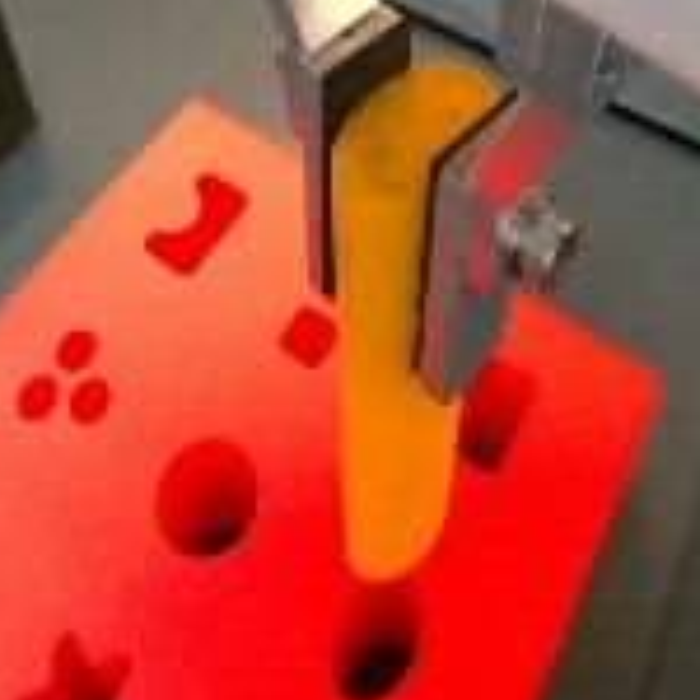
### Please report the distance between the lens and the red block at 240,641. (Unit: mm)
222 mm.

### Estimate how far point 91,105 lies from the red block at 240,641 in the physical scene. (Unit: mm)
292 mm.

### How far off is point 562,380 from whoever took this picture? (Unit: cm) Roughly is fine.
27 cm.

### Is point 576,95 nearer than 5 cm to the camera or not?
No.

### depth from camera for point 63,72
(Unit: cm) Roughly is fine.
44 cm.

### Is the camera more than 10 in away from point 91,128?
Yes.

